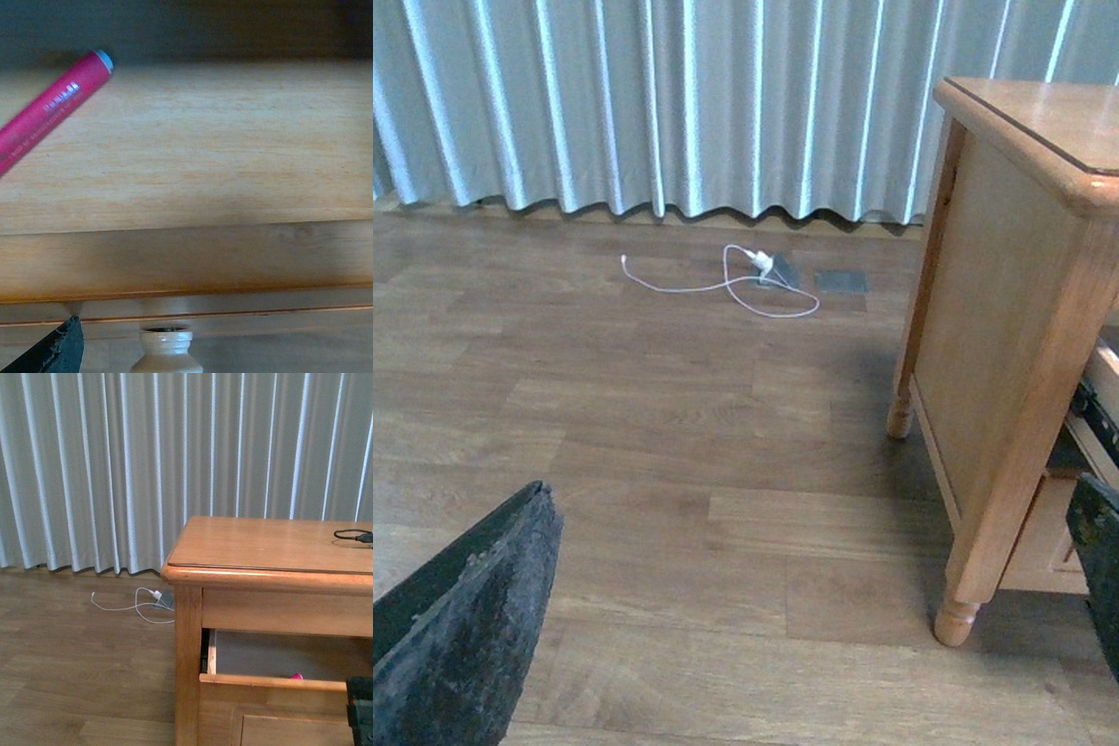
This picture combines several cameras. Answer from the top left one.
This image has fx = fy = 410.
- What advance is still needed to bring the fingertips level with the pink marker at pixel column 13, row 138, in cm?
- 11.7 centimeters
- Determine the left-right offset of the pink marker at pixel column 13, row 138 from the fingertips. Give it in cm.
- left: 10.2 centimeters
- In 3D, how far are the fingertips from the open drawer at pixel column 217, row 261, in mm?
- 23 millimeters
